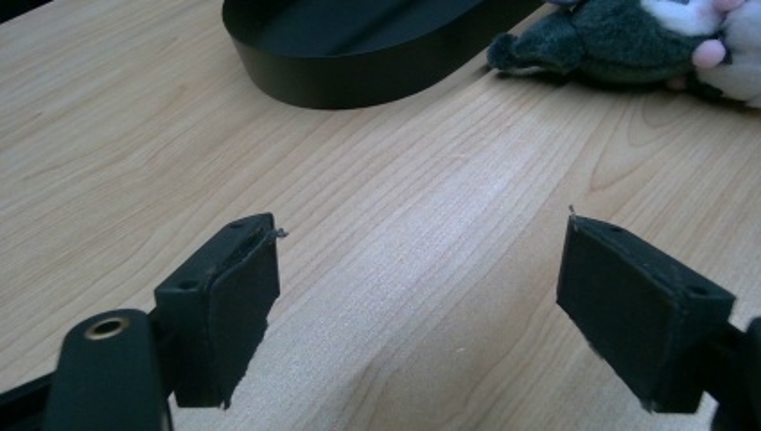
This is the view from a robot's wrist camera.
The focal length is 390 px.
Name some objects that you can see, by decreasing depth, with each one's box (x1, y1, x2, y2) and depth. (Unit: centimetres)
- black plastic tray: [223, 0, 540, 110], 23.1 cm
- dark green plush toy: [488, 0, 722, 84], 15.9 cm

